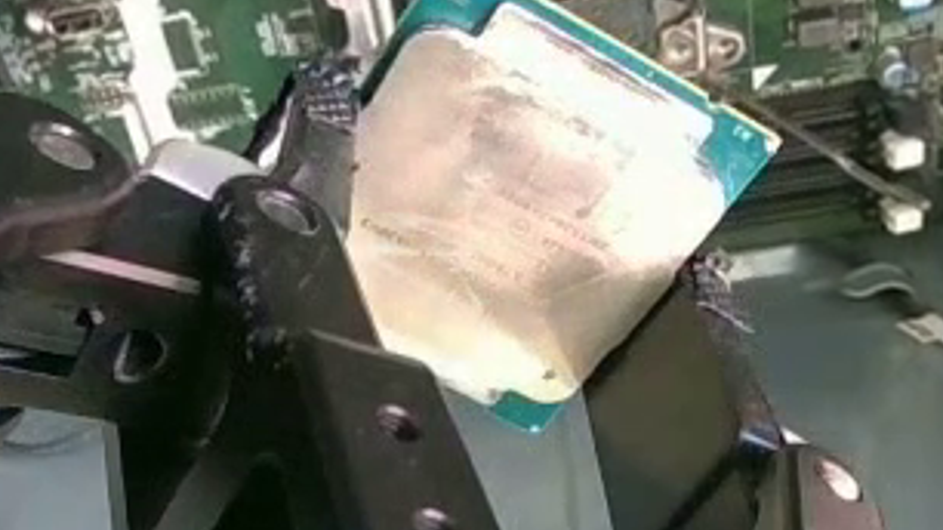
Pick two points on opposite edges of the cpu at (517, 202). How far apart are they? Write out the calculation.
True size ≈ 4.3 cm
Edges: (361, 110), (666, 291)
Apparent size = √((666 − 361)² + (291 − 110)²) = 355 px
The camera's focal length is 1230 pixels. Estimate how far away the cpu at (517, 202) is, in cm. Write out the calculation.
Distance from the camera = focal length × true size ÷ apparent size = 1230 × 4.3 ÷ 355 = 14.9 cm
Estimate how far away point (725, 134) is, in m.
0.141
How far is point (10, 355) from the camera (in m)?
0.101
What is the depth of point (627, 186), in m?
0.140
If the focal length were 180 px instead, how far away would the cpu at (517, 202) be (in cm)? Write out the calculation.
Distance from the camera = focal length × true size ÷ apparent size = 180 × 4.3 ÷ 355 = 2.2 cm
